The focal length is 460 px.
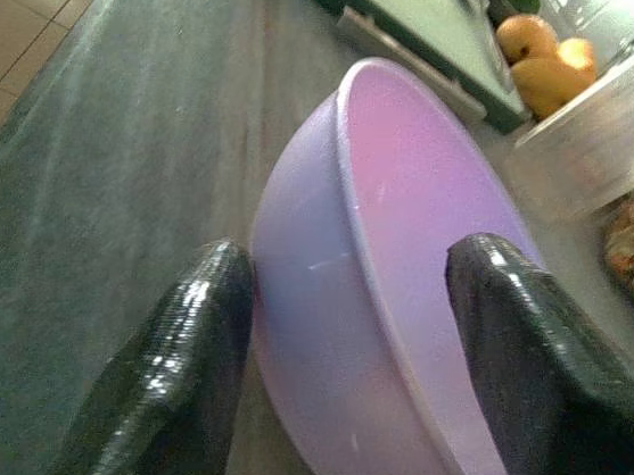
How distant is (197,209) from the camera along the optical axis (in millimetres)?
144

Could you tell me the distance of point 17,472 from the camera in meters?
0.088

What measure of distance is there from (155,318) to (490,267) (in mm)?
57

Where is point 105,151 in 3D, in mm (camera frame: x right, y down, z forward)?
(-62, -25, 134)

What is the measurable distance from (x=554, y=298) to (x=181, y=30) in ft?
0.567

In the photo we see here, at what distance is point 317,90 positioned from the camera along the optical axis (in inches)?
8.80

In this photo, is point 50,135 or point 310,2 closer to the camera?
point 50,135

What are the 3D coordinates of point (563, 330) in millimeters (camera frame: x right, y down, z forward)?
(35, 13, 65)

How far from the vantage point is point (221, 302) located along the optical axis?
7.8 centimetres

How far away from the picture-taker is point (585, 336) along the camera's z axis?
6.4 centimetres

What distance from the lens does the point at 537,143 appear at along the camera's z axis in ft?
1.157

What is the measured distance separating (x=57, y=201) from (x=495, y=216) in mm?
158

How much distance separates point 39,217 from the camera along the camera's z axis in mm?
114

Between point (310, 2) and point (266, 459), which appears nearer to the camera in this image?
point (266, 459)

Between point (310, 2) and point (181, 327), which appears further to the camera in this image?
point (310, 2)

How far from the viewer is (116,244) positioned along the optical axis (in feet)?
0.401

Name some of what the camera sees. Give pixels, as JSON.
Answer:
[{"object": "purple bowl", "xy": [411, 223]}]

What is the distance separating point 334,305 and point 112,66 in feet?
0.394
